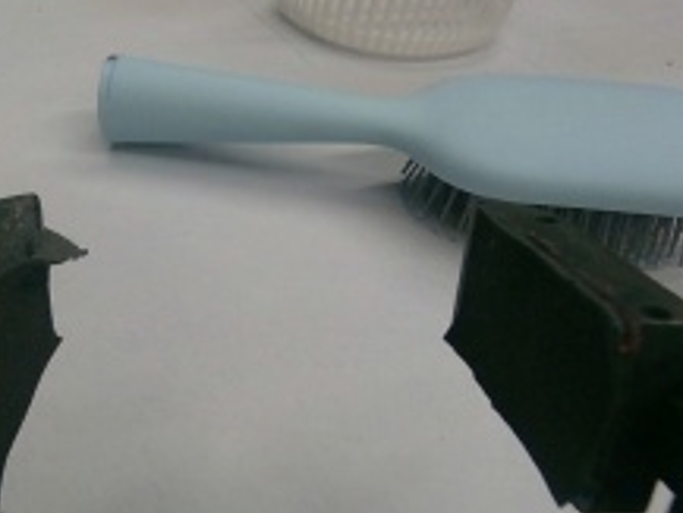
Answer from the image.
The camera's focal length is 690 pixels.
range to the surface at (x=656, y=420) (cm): 8.6
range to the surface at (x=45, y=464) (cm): 14.3
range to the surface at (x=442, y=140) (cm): 22.8
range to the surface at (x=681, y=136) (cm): 23.9
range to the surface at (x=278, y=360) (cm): 18.3
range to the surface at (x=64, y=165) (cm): 22.9
